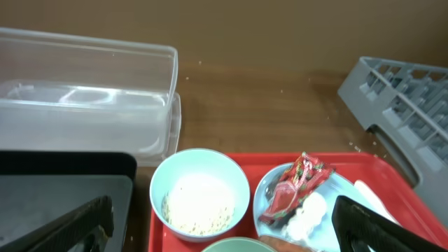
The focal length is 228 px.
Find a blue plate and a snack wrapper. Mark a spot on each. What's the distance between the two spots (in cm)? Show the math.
Blue plate: pixel (262, 188), depth: about 32.6 cm
Snack wrapper: pixel (297, 183), depth: about 32.0 cm
Difference in the image plane: about 4.9 cm
Depth difference = 32.6 - 32.0 = 0.6 cm
Straight-line distance = sqrt(difference in the image plane^2 + depth difference^2) = sqrt(4.9^2 + 0.6^2) = 4.9 cm
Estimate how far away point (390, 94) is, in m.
0.441
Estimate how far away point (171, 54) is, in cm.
39.4
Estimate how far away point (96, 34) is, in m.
0.524
